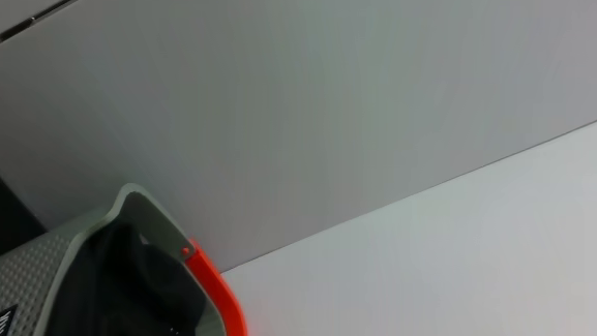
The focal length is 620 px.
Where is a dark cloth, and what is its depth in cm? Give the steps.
Pixel: (129, 303)
Opposite edges: (55, 301), (204, 301)
Apparent span = 204 - 55 = 149 px
Physical span: about 13.5 cm
Depth = focal length * physical span / apparent span = 620 * 13.5 / 149 = 56.2 cm
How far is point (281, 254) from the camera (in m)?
0.807
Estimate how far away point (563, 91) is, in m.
0.702
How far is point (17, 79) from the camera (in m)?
0.696
